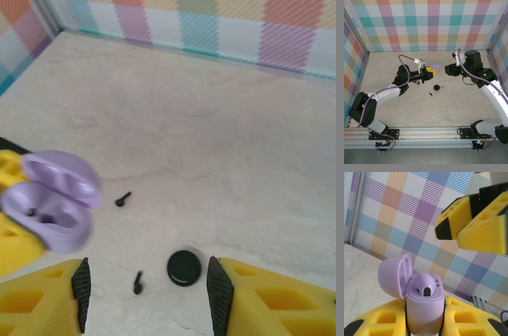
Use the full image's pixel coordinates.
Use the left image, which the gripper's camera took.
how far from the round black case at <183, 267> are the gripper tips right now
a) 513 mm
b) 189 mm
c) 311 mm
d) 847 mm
c
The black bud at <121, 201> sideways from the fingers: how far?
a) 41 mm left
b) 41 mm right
a
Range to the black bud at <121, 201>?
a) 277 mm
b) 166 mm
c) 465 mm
c
